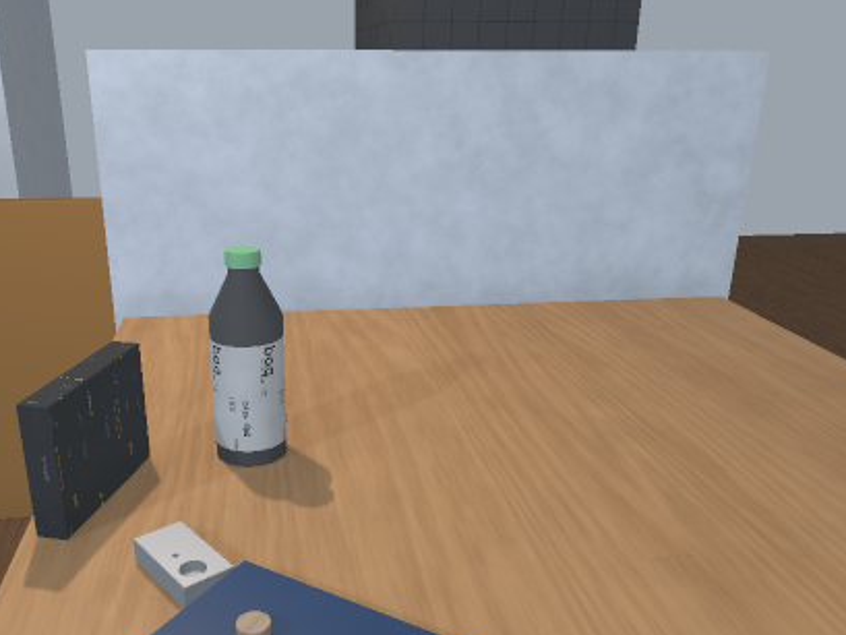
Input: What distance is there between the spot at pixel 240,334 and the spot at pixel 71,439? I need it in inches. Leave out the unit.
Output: 6
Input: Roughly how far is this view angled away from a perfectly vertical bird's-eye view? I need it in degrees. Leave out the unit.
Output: 72
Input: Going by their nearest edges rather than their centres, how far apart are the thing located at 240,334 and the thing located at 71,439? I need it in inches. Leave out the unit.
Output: 2
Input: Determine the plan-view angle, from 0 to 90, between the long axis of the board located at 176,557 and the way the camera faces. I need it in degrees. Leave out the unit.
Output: 45
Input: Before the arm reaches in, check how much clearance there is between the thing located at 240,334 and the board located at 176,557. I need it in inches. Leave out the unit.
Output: 5
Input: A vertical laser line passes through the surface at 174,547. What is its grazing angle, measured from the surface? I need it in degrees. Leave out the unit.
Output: 90
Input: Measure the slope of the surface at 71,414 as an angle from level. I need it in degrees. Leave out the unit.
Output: 90
